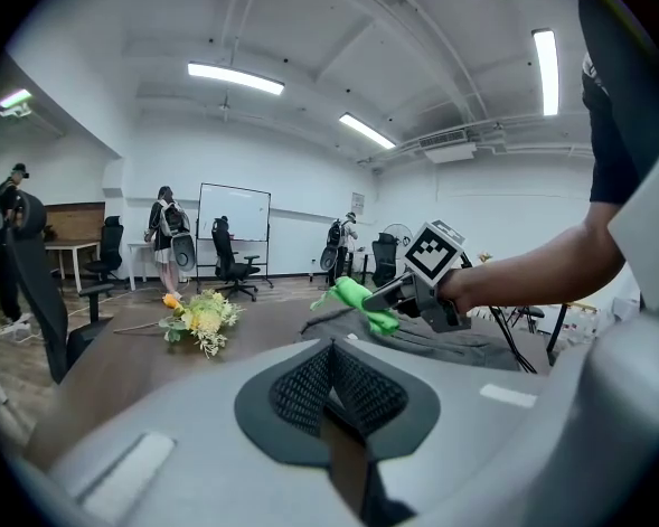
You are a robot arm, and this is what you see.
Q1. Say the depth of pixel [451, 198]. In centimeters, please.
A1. Pixel [451, 198] lies at roughly 283.7 centimeters from the camera.

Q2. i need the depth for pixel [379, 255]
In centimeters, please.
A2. The camera is separated from pixel [379, 255] by 245.9 centimeters.

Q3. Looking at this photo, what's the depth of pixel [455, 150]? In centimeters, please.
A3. Relative to the camera, pixel [455, 150] sits at a depth of 218.1 centimeters.

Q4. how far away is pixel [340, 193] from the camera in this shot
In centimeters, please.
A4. In this image, the depth of pixel [340, 193] is roughly 379.9 centimeters.

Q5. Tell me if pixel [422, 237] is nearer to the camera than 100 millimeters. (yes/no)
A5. No.

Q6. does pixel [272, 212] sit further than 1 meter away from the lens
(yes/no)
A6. Yes.

